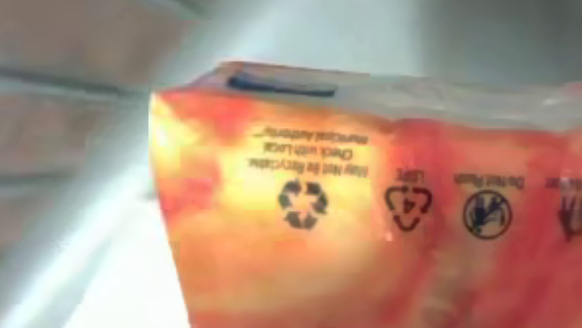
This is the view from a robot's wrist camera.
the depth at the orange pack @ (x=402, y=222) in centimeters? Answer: Close to 5.9 cm.
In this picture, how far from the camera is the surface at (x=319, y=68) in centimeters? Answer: The surface at (x=319, y=68) sits about 23.4 cm away.
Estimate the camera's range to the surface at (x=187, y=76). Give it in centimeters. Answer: Maybe 24.1 cm.
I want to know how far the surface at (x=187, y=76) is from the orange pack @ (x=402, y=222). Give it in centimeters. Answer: That's roughly 19.2 cm.
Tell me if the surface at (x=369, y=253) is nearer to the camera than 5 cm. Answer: No
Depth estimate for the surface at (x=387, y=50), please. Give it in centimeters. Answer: That's 22.9 cm.
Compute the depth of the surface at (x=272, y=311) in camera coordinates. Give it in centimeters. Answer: I'd say 6.4 cm.
